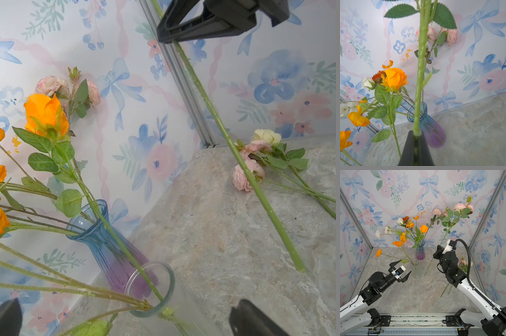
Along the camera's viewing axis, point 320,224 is 462 mm out.
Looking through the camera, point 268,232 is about 494 mm away.
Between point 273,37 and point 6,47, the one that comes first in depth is point 6,47.
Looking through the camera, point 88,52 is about 628 mm away.
